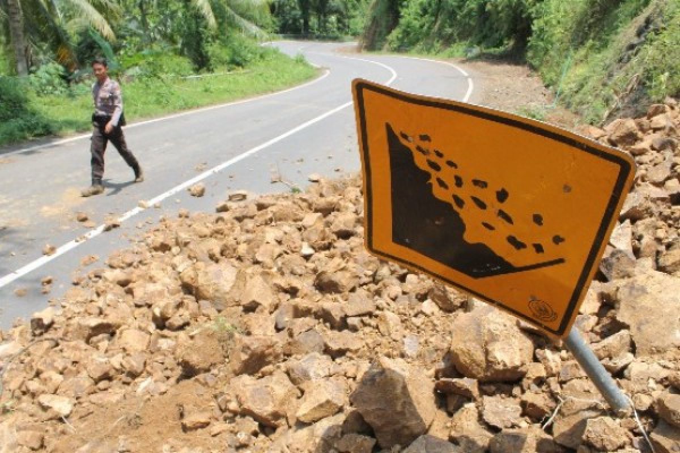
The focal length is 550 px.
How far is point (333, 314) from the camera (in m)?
3.44
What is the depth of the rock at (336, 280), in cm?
384.2
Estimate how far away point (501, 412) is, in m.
2.49
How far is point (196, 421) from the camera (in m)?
2.91
